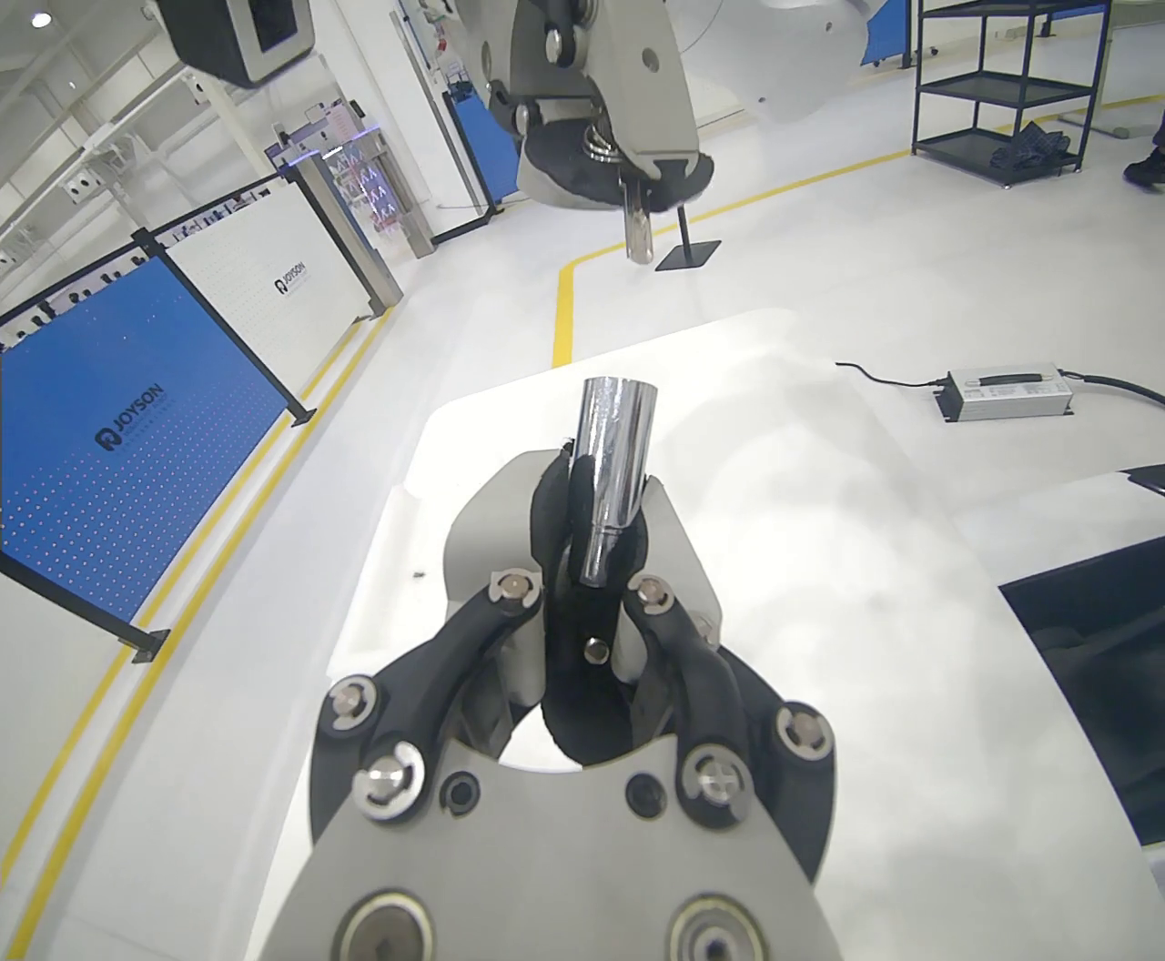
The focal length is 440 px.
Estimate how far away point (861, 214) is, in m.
2.015
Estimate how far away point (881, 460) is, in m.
0.400
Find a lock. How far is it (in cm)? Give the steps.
Position in the image: (612, 474)
Endpoints: (592, 587), (621, 378)
Apparent size = √((621 − 592)² + (587 − 378)²) = 211 px
Physical size ≈ 5.2 cm
Depth = focal length × physical size ÷ apparent size = 440 × 5.2 ÷ 211 = 10.8 cm
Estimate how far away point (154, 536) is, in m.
1.770
